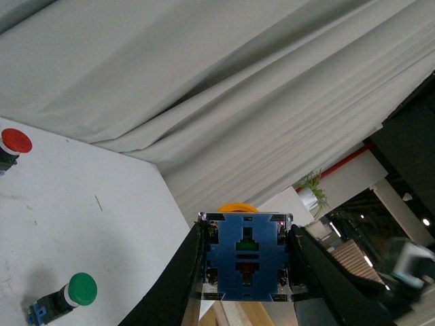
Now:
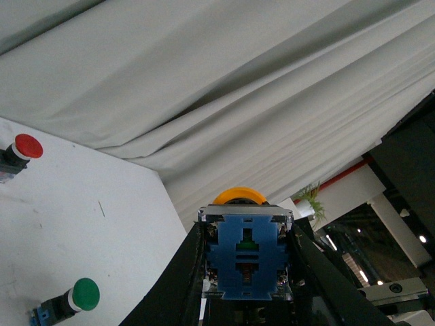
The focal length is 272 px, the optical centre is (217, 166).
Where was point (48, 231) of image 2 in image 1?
[43, 228]
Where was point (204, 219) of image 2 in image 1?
on the gripper
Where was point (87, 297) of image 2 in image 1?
[83, 292]
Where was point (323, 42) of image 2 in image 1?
[318, 23]
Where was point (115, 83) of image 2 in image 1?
[105, 74]
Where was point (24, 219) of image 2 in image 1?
[18, 215]
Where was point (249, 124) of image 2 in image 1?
[246, 112]
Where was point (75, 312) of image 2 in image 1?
[72, 307]
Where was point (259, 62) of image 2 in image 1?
[253, 46]
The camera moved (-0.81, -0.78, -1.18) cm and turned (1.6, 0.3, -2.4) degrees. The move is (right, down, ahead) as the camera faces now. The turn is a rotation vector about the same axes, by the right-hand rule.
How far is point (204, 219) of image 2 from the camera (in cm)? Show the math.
Same point in image 1: it moves with the camera, so can't triangulate
Estimated depth ≈ 9.5 cm
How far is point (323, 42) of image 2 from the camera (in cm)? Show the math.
Same point in image 1: (318, 23)
Lens distortion: small
Corrected for the turn = (318, 23) rotated by (-1.6, -0.3, 2.4) degrees = (321, 37)
Parallax in y = 37 - 42 = -5 px, too small to triangulate
Estimated depth ≈ 65.8 cm
